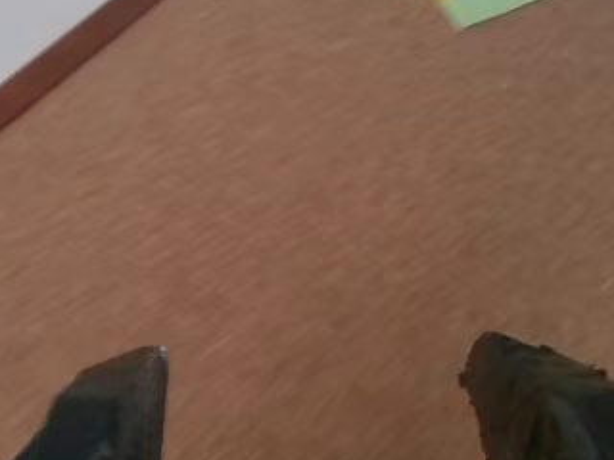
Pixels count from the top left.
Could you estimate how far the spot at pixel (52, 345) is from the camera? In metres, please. 0.211 m
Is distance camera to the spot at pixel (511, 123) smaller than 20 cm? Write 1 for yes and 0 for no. 0
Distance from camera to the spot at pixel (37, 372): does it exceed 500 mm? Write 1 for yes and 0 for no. 0
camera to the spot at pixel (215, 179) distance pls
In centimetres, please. 24.9 cm
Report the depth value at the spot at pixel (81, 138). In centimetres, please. 26.9 cm
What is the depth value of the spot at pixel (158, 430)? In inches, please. 3.7 in
